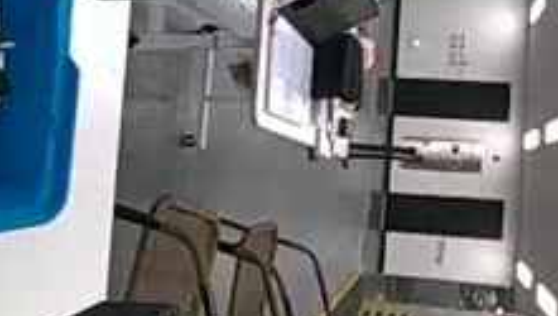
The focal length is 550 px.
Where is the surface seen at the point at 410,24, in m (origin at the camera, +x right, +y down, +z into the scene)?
(2.280, -2.325, 9.231)

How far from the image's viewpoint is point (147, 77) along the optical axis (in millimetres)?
2229

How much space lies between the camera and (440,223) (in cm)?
1010.0

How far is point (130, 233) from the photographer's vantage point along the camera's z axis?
219.4 centimetres

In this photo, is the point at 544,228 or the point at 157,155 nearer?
the point at 157,155

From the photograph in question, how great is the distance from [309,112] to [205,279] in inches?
24.91

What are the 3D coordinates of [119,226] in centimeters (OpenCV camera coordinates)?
(-56.2, 24.7, 213.1)

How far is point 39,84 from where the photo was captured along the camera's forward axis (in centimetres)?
43.8

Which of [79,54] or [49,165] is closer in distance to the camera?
[49,165]

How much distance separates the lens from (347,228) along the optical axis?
7.528m

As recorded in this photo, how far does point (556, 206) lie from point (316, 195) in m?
3.517

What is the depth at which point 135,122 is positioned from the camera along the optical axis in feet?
7.184

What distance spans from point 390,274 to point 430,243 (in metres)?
0.982

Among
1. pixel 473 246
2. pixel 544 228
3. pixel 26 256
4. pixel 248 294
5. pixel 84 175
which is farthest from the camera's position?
pixel 473 246

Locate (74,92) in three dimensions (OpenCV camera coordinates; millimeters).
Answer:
(-152, -50, 449)

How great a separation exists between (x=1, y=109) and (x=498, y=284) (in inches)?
414.88

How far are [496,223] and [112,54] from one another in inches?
396.37

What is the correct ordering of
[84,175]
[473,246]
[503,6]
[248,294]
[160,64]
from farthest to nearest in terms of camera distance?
[473,246] > [503,6] > [160,64] > [248,294] > [84,175]

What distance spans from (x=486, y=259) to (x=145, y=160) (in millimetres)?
8891

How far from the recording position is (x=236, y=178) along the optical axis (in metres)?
3.363

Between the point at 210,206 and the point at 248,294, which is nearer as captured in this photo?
the point at 248,294

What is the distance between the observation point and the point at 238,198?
3.419 meters

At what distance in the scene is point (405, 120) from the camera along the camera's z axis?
957.9cm
